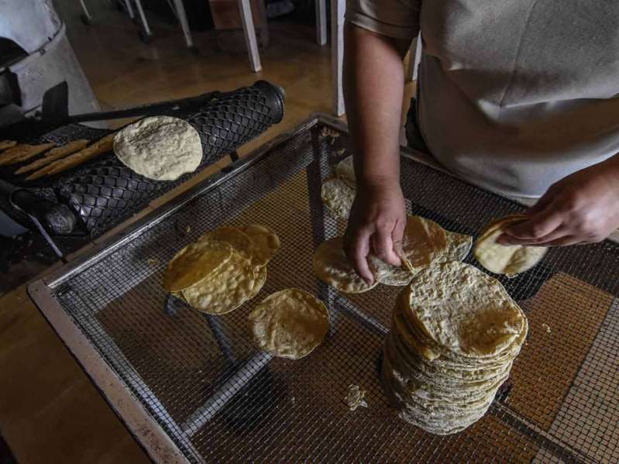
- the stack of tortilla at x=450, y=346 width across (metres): 0.152
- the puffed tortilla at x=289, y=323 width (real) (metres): 0.120
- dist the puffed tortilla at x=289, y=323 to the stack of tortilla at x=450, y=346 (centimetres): 27.9
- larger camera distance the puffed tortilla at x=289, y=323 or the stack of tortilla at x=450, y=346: puffed tortilla
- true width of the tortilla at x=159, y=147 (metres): 0.144
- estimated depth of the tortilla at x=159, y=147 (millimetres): 887
